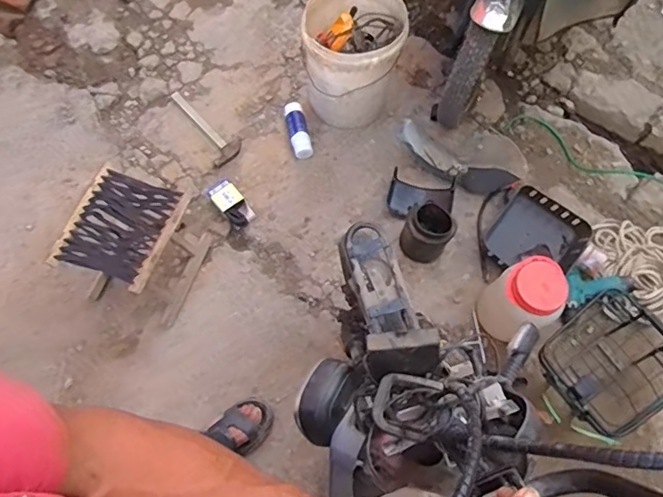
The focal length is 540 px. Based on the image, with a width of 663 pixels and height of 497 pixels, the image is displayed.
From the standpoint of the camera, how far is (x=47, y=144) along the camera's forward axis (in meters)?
1.828

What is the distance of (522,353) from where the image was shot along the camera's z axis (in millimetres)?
794

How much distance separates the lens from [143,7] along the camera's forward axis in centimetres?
206.2

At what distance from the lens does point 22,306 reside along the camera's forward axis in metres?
1.580

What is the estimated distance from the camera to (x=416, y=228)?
1.563m

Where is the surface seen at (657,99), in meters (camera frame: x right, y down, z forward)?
(1.229, -0.563, 2.019)

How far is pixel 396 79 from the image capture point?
1.978 m

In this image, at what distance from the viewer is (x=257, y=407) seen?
1435mm

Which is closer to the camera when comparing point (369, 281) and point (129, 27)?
point (369, 281)

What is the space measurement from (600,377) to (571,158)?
76.8 centimetres

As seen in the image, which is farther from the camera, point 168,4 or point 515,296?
point 168,4

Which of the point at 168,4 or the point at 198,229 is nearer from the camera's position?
the point at 198,229

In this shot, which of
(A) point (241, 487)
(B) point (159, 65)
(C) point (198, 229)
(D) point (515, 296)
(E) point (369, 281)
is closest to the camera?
(A) point (241, 487)

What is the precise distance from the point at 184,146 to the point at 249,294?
57.7cm

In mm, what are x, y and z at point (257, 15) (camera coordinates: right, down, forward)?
(-286, -906, 2080)

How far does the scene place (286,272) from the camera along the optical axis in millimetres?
1651

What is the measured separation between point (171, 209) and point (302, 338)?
52.0cm

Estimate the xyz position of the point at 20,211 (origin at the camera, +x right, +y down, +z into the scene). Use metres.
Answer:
(-0.991, -0.118, 1.703)

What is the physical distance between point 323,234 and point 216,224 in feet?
1.104

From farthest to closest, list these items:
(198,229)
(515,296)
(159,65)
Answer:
(159,65)
(198,229)
(515,296)

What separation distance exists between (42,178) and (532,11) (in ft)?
5.352

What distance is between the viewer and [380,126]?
1906mm

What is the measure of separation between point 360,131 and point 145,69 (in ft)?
2.672
